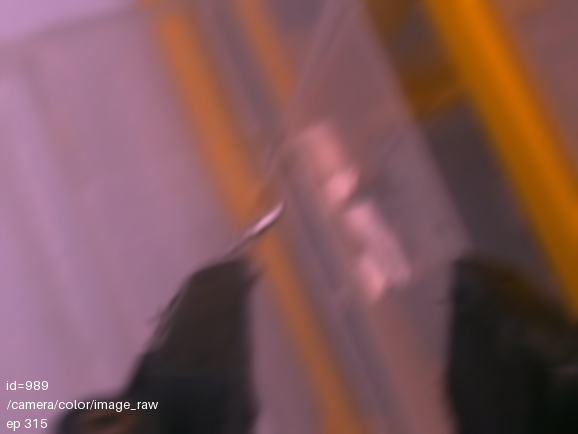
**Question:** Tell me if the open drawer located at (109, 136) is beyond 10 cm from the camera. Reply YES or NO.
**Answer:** YES.

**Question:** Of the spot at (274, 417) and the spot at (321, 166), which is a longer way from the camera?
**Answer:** The spot at (274, 417).

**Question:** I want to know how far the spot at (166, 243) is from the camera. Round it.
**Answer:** 32 cm.

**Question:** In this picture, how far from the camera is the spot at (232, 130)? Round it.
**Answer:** 32 cm.

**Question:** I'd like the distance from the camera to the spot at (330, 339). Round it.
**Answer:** 29 cm.

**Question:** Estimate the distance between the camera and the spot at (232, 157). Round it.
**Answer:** 32 cm.

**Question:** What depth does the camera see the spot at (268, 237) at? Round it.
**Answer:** 31 cm.

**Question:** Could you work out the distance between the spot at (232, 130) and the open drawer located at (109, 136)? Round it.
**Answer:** 6 cm.

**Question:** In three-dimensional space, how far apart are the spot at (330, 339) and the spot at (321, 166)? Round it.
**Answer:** 11 cm.

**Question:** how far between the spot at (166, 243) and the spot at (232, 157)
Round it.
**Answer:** 5 cm.

